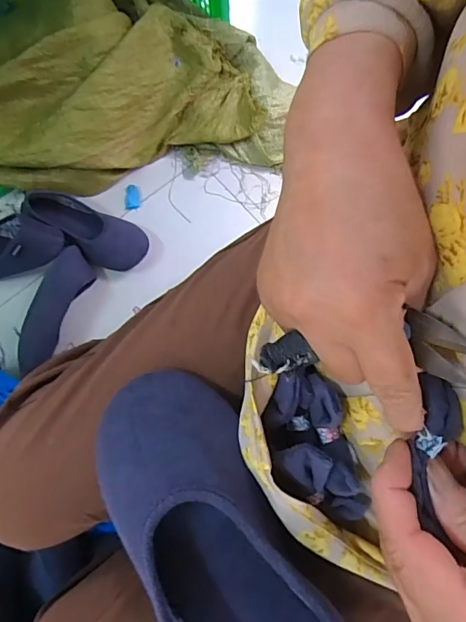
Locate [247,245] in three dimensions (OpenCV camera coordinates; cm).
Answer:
(1.3, -5.8, 37.7)

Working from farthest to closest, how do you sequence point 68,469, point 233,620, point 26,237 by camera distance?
point 26,237
point 68,469
point 233,620

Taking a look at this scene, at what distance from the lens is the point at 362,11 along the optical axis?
0.21m

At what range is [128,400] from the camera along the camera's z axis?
309 mm

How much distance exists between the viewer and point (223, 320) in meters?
0.34

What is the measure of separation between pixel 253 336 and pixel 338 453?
3.85 inches

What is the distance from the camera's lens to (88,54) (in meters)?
0.80

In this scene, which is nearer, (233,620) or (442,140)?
(442,140)

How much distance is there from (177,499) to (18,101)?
2.763ft

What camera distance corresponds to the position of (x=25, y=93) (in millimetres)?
821

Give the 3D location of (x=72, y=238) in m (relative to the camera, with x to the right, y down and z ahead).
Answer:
(-0.290, -0.135, 0.817)

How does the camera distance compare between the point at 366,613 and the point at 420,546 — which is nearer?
the point at 420,546

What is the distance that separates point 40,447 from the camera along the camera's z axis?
326 millimetres

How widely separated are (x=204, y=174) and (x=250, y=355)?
2.202 ft

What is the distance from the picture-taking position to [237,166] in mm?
910

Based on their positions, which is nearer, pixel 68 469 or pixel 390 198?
pixel 390 198

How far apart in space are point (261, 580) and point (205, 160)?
791 mm

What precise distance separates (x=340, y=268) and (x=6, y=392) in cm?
74.9

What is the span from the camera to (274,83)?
2.981ft

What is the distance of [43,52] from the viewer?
0.77 metres

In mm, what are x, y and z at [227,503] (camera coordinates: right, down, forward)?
(-2, 113, 276)

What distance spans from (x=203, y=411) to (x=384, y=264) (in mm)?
178

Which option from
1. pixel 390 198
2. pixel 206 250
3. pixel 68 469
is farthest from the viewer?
pixel 206 250
